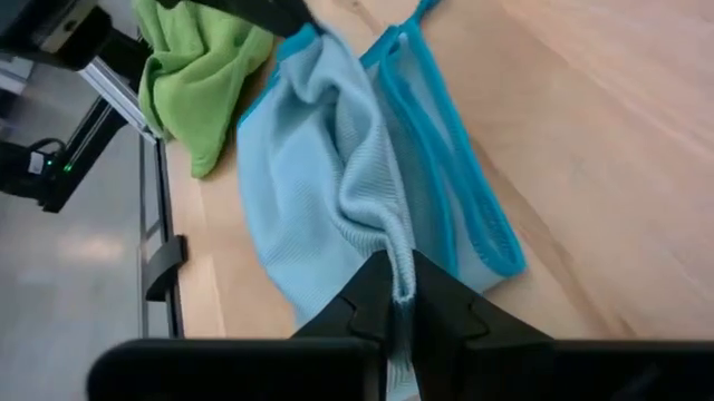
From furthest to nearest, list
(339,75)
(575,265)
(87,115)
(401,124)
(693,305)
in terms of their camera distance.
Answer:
1. (87,115)
2. (401,124)
3. (339,75)
4. (575,265)
5. (693,305)

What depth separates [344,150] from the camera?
139mm

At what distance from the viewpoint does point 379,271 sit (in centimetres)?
8.8

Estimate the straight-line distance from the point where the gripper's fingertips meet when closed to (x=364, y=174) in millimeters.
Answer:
33

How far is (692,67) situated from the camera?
0.401 feet

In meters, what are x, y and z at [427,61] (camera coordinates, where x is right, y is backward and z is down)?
(0.035, -0.182, -0.072)

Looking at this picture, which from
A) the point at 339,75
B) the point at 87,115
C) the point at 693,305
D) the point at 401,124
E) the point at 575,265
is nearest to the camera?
the point at 693,305

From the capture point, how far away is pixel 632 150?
0.126 metres

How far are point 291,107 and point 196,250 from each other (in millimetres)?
167

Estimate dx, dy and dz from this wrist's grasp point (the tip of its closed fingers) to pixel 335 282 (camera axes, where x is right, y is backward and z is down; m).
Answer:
(-0.019, -0.018, 0.009)

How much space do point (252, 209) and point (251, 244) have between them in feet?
0.274

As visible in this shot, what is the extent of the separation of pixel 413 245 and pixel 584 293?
0.065 metres

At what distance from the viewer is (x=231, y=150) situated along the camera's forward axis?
0.284 m

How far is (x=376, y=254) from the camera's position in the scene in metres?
0.101

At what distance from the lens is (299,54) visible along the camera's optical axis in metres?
0.156

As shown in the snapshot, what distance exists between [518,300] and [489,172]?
2.12 inches

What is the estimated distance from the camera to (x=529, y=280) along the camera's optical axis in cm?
13.4

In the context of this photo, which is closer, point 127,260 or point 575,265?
point 575,265

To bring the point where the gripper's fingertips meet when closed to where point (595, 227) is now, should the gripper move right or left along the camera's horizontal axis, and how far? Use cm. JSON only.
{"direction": "right", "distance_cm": 7.2}

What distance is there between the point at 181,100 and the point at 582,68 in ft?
0.843

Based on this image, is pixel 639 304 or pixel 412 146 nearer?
pixel 639 304

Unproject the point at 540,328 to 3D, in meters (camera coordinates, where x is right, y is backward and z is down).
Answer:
(0.064, -0.127, 0.044)

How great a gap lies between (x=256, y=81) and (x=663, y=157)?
261 mm

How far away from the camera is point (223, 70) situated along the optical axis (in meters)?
0.260

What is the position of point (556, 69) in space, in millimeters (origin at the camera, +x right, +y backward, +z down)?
(82, -150, -56)

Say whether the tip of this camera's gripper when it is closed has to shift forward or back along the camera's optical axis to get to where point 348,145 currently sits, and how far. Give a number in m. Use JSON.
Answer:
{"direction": "forward", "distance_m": 0.029}
